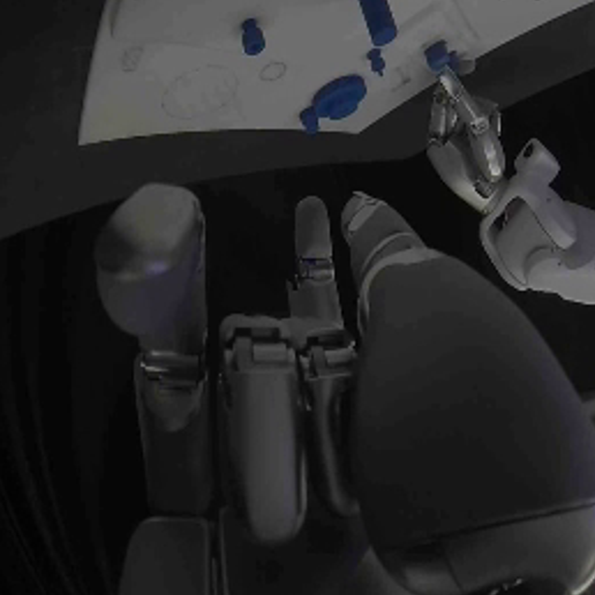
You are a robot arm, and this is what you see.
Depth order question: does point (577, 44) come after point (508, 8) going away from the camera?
Yes.

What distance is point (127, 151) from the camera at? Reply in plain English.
By my estimate, point (127, 151) is 10.1 in from the camera.

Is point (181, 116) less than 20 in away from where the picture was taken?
Yes.

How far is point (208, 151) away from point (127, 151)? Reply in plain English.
The straight-line distance between point (208, 151) and point (127, 151) is 3.9 in.

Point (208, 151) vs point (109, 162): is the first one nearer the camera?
No.

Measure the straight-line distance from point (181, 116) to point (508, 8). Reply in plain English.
The straight-line distance between point (181, 116) and point (508, 8) is 12.3 in.

